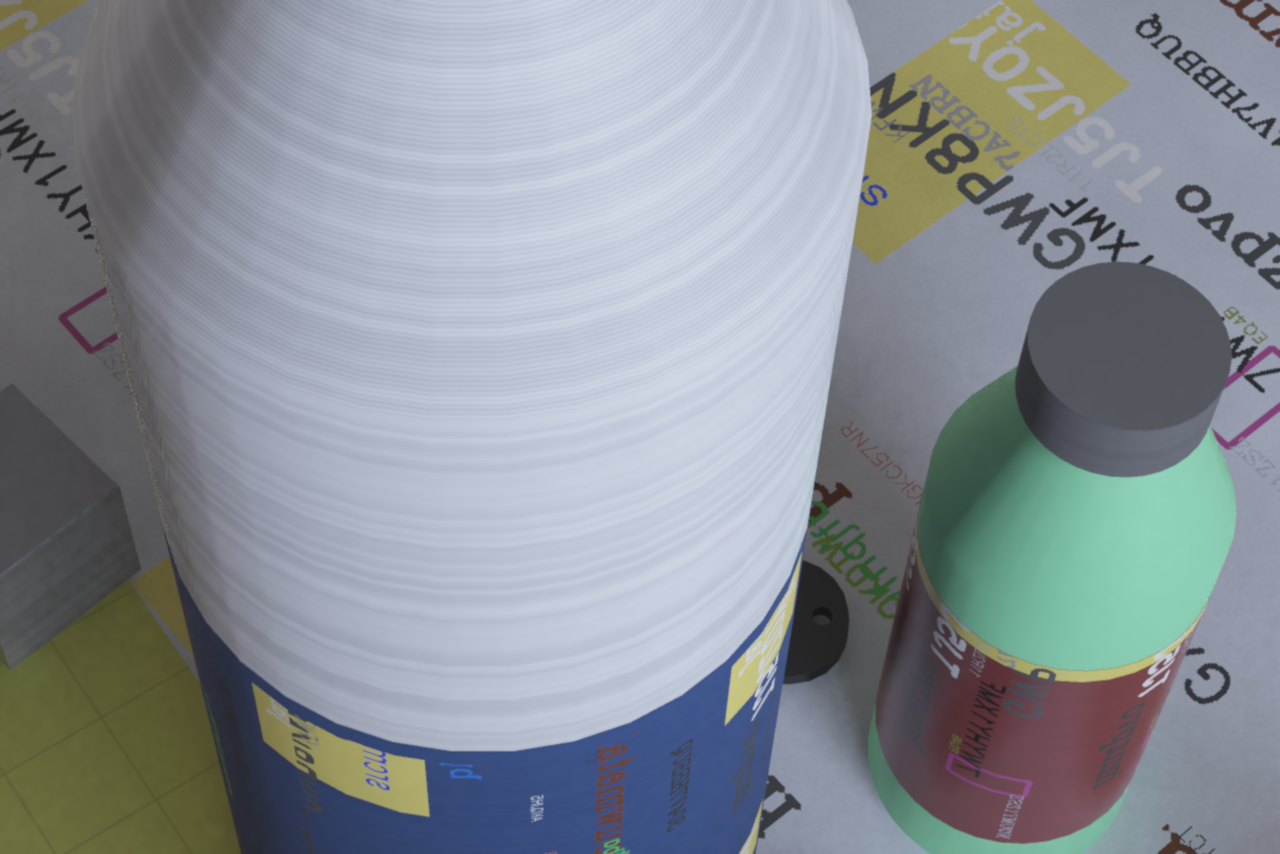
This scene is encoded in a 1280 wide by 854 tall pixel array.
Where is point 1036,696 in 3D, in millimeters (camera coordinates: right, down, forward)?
(65, 44, 441)

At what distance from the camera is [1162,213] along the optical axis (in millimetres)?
586

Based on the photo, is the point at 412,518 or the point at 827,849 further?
the point at 827,849

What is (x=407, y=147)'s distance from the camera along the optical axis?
0.26 meters

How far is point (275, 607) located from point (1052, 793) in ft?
0.63

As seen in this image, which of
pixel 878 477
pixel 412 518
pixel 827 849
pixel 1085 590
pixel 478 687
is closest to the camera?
pixel 412 518

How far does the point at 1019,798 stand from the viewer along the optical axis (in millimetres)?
473

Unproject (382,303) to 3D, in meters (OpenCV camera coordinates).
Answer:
(-0.026, -0.012, 0.270)

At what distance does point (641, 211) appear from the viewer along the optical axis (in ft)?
0.88

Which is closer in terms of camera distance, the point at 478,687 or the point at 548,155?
the point at 548,155

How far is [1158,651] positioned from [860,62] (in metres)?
0.17

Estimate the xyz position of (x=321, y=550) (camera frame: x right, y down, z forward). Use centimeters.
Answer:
(-3.6, 1.4, 30.5)

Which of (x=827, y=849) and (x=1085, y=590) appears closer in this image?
(x=1085, y=590)

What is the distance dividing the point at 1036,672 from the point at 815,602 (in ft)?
0.32

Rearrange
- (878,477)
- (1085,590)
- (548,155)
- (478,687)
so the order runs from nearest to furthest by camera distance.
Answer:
(548,155), (478,687), (1085,590), (878,477)

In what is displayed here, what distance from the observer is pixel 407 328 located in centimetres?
27.1

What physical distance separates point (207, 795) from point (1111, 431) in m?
0.20

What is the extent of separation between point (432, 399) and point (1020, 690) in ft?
0.63

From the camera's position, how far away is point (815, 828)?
0.51m

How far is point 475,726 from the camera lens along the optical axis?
1.100ft

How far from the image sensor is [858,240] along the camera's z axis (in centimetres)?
57.9

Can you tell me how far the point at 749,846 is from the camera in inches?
16.99

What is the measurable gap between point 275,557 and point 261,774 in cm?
7.4
